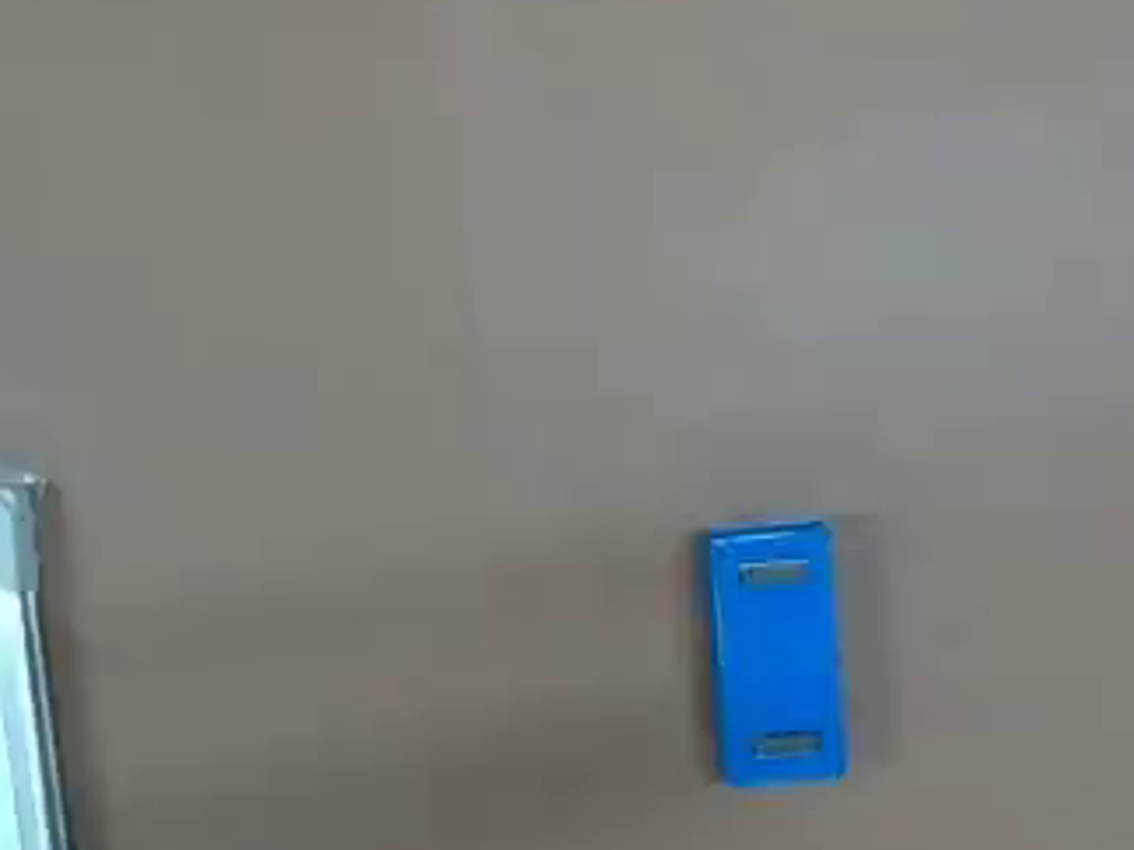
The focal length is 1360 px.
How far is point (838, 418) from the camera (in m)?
0.60
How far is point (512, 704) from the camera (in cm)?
59.8
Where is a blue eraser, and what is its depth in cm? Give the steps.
Position in the image: (771, 571)
Edge pixels: (765, 527), (784, 782)
Apparent span = √((784 - 765)² + (782 - 527)²) = 256 px
True span ≈ 10.9 cm
Distance = focal length × true span / apparent span = 1360 × 10.9 / 256 = 57.9 cm
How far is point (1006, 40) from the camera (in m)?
0.60
